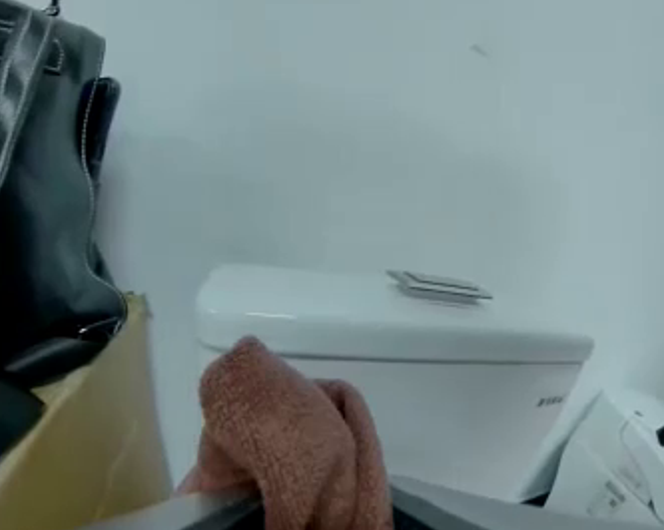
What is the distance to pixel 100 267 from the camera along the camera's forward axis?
25.2 centimetres

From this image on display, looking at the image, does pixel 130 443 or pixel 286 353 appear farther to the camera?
pixel 130 443

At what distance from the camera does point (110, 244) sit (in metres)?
0.31

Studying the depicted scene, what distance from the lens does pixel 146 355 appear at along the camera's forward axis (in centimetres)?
33.4

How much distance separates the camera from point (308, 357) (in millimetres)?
165

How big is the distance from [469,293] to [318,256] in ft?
0.63

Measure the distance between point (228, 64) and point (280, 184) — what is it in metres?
0.15

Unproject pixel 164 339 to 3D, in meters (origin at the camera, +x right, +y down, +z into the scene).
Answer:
(-0.216, 0.089, 0.348)

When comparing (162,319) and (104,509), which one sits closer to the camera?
(104,509)

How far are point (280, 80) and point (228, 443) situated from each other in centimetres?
36.8

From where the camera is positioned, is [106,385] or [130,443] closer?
[106,385]

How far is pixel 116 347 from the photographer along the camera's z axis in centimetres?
24.2

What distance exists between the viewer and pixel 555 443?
604 mm

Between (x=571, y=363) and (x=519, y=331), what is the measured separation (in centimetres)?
9.3

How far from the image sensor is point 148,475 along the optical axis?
0.966 feet

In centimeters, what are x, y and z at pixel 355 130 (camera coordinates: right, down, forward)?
(2.8, -16.2, 35.8)

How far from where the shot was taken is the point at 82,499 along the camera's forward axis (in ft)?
0.47
